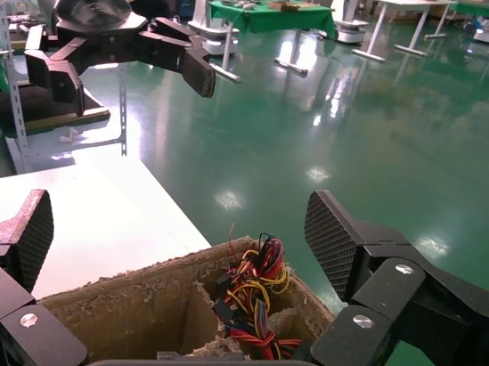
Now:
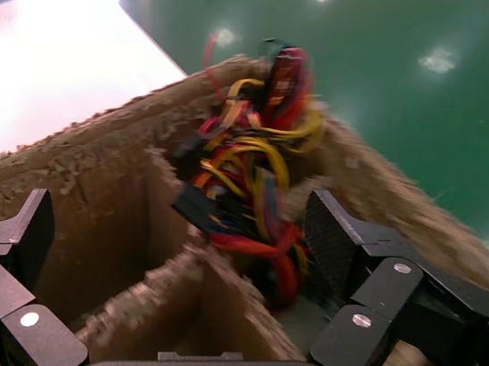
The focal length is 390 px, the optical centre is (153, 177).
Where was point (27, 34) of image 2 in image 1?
[88, 190]
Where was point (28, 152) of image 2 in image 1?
[134, 274]
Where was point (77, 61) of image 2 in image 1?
[125, 215]
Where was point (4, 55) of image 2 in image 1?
[70, 204]
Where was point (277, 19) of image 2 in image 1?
[278, 195]
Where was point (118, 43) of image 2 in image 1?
[156, 206]
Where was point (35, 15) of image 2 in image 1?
[95, 177]
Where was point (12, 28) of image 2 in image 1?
[77, 184]
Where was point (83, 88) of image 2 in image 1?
[128, 236]
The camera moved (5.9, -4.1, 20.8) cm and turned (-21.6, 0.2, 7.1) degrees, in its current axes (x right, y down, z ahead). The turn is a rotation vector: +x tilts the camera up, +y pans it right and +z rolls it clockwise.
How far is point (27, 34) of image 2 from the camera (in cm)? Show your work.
Same point in image 1: (88, 190)
Lens distortion: small
With the camera's turn undone = (88, 190) rotated by (21.6, -0.2, -7.1) degrees = (76, 47)
Shift in x = 76 - 27 = 49 px
Pixels from centre = 76 - 153 = -77 px
Depth = (focal length * move right - pixels from centre * move ahead) / shift = (390 * 5.9 - (-77) * 20.8) / 49 = (2301 - (-1601.6)) / 49 = 3902.6 / 49 = 79.6 cm
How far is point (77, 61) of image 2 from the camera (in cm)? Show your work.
Same point in image 1: (125, 215)
Lens distortion: small
With the camera's turn undone = (125, 215) rotated by (21.6, -0.2, -7.1) degrees = (118, 69)
Shift in x = 118 - 77 = 41 px
Pixels from centre = 118 - 153 = -35 px
Depth = (focal length * move right - pixels from centre * move ahead) / shift = (390 * 5.9 - (-35) * 20.8) / 41 = (2301 - (-728)) / 41 = 3029 / 41 = 73.9 cm
